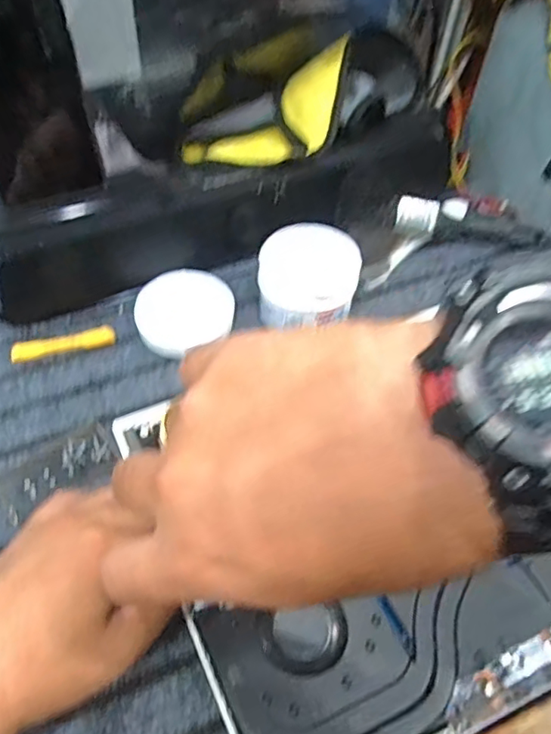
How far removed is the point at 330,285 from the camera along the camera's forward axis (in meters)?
0.439

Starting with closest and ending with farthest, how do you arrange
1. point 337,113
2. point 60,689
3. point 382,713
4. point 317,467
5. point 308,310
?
point 317,467 < point 60,689 < point 382,713 < point 308,310 < point 337,113

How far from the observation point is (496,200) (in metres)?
0.578

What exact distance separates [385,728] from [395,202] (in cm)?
40.4

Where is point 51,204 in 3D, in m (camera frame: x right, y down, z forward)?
(-0.168, -0.121, 0.424)

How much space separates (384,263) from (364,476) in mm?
402

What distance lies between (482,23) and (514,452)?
1.834ft

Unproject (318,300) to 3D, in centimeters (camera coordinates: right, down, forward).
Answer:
(3.2, -5.0, 43.5)

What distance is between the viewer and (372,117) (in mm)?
497

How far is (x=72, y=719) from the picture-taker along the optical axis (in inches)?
11.23

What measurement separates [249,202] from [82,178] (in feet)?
0.436

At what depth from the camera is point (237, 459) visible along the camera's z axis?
15.1 centimetres

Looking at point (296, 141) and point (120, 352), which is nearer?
point (120, 352)

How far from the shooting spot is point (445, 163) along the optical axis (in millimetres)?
564

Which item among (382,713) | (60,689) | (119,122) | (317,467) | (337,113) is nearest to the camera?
(317,467)

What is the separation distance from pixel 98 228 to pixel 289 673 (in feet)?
1.133

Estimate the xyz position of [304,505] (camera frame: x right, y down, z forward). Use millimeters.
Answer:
(7, 35, 140)

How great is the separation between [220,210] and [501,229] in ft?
0.828

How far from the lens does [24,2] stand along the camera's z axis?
0.373 metres

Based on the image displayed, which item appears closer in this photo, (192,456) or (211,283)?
(192,456)

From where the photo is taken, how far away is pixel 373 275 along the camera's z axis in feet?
1.659

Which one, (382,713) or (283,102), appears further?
(283,102)

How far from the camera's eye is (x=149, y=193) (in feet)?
1.494
